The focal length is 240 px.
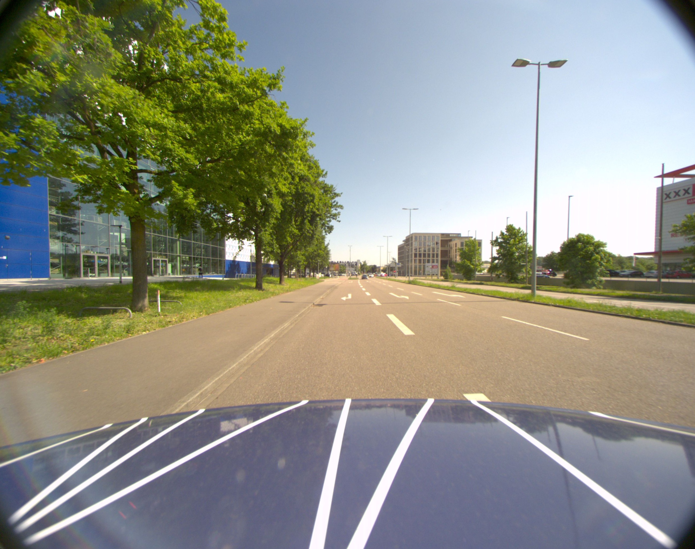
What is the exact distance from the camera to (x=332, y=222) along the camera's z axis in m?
29.7

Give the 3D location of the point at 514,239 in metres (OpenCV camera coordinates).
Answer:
(27.69, -6.36, 40.82)

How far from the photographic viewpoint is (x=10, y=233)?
1687 cm

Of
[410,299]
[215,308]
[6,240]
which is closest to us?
[215,308]

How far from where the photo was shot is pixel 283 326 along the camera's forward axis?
25.1 ft

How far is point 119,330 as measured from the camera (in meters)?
6.34

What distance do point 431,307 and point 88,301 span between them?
14.6 metres

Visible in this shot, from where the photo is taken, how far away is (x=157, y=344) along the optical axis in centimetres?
554

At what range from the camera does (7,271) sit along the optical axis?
16705 mm

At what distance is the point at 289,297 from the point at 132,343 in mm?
10778

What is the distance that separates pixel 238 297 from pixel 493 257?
143 feet

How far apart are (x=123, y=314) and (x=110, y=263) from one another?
22747 mm

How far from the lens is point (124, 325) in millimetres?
7284

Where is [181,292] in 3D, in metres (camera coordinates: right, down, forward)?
(-10.11, 0.94, 14.71)

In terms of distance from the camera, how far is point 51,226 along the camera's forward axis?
19250 millimetres

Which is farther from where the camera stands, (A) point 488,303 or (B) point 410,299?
(B) point 410,299

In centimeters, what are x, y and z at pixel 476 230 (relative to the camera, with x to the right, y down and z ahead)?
(2836, -1023, 5406)

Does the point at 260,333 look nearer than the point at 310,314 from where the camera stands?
Yes

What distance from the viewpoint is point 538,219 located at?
41.2ft

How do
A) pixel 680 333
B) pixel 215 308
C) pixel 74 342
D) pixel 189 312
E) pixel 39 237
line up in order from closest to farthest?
pixel 74 342 < pixel 680 333 < pixel 189 312 < pixel 215 308 < pixel 39 237

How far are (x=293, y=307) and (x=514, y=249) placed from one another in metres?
41.5

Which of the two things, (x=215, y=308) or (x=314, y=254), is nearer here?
(x=215, y=308)

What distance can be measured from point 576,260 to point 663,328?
29.2 meters
